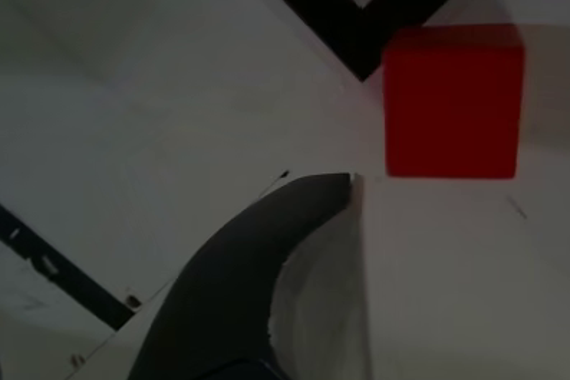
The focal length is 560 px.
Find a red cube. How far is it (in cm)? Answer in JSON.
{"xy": [454, 103], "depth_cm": 15.7}
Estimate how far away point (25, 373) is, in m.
0.32
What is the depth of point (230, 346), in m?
0.07
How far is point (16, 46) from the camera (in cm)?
22.4
